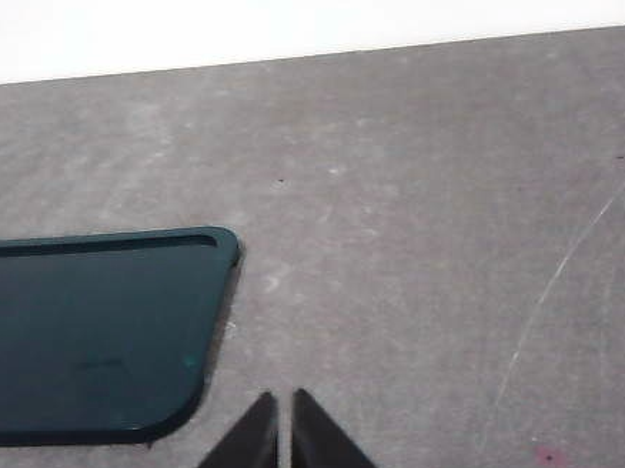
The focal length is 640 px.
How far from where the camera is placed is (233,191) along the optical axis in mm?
452

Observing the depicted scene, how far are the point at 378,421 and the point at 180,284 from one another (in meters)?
0.145

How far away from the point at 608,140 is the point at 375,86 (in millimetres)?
214

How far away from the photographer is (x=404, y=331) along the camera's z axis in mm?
312

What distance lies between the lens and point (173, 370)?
0.298 meters

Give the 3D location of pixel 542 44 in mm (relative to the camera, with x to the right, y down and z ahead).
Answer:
(220, -181, 640)

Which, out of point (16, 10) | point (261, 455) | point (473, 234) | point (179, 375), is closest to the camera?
point (261, 455)

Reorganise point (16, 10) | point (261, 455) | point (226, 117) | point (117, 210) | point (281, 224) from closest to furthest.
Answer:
1. point (261, 455)
2. point (281, 224)
3. point (117, 210)
4. point (226, 117)
5. point (16, 10)

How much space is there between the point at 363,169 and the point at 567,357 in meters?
0.214

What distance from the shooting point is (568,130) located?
0.478 m

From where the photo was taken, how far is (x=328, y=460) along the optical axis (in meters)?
0.092

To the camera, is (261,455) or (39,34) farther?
(39,34)

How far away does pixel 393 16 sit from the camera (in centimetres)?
66.9

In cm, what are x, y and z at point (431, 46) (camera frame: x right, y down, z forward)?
(12.1, -19.1, 67.4)

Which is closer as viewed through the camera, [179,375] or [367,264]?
[179,375]

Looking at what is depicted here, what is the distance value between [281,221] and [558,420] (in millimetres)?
208

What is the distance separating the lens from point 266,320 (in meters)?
0.329

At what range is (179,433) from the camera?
10.64 inches

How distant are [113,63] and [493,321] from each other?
55.8cm

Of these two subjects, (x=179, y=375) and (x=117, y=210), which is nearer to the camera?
(x=179, y=375)

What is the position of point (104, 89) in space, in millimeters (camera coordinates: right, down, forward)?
(-219, -153, 678)

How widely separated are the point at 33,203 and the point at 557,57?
0.469 metres

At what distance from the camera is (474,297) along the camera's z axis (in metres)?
0.329
